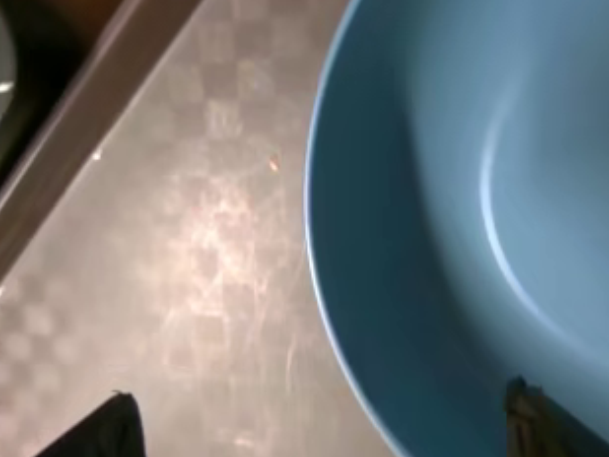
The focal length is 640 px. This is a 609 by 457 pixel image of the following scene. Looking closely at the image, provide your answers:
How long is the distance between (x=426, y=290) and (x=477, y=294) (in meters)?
0.02

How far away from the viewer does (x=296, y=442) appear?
233 millimetres

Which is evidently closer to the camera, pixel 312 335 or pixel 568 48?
pixel 568 48

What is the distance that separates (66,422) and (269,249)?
0.12m

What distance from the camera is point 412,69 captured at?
17.3 cm

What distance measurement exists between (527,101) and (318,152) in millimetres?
68

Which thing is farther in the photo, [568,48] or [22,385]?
[22,385]

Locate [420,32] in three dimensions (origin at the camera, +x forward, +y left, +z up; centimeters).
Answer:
(16.4, -3.0, 5.1)

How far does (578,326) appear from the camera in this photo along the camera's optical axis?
0.638ft

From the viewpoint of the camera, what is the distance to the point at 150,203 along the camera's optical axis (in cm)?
22.7

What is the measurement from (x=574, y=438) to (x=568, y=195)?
0.12 m

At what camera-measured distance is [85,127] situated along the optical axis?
22.1 cm

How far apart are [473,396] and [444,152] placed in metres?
0.07

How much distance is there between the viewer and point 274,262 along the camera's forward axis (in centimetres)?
21.9

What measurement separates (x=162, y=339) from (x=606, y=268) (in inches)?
6.05

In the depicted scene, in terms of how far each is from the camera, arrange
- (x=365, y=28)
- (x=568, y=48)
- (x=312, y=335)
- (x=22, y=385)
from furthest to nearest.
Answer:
(x=22, y=385) → (x=312, y=335) → (x=568, y=48) → (x=365, y=28)

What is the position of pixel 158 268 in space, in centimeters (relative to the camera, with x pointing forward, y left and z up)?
(23.2, 5.2, -1.4)

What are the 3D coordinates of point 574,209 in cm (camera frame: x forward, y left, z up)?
(18.7, -8.0, 0.6)

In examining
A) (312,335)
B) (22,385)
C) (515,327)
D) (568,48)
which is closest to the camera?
(568,48)

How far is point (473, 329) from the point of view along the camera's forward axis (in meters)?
0.20

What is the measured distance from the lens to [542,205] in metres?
0.19

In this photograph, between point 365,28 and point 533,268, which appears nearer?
point 365,28

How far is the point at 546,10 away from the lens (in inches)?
6.73
